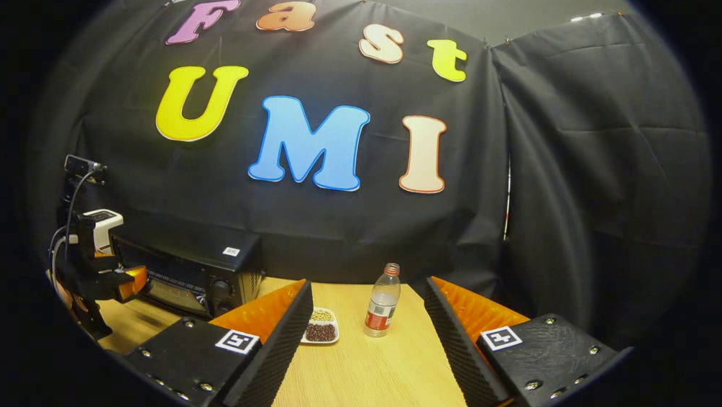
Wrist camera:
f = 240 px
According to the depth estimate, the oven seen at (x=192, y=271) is 31.5 cm from the camera.
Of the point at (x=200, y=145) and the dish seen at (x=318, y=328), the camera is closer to the dish seen at (x=318, y=328).
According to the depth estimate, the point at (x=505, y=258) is 76.9 cm from the camera.
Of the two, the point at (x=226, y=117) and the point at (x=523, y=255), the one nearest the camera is the point at (x=226, y=117).
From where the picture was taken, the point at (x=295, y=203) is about 63.6 cm away.
